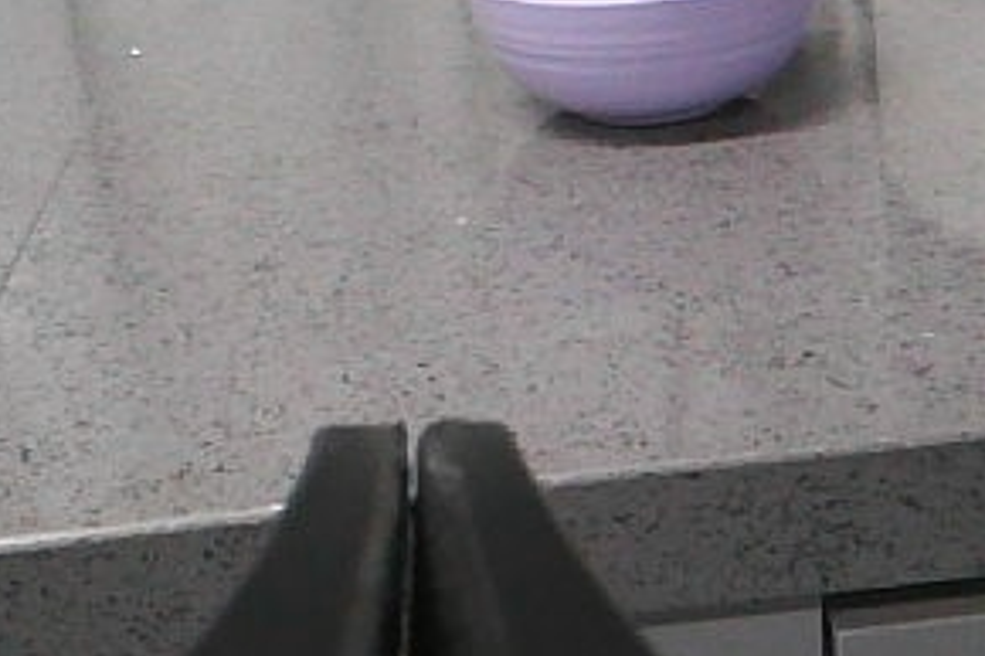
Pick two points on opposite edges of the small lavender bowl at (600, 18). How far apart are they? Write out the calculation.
Physical size ≈ 11.7 cm
Edge pixels: (473, 18), (806, 18)
Apparent size = 806 - 473 = 333 px
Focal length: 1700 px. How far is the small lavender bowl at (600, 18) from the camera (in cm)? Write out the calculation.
Distance from the camera = focal length · physical size / apparent size = 1700 · 11.7 / 333 = 59.7 cm
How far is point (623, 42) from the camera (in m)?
0.577
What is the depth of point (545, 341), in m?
0.467
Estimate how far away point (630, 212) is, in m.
0.548
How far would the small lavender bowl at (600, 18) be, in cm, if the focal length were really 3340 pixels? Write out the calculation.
Distance from the camera = focal length · physical size / apparent size = 3340 · 11.7 / 333 = 117.4 cm
